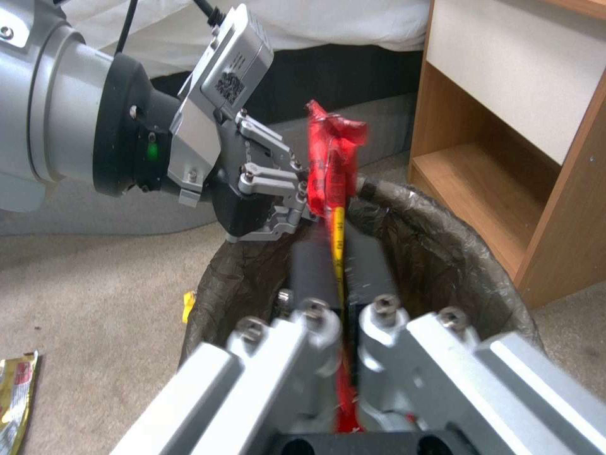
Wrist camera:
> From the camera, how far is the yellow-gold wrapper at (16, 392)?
23.9 in.
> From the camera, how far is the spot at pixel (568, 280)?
24.0 in.
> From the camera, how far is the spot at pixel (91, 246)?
34.0 in.
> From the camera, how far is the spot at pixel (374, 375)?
3.7 in.
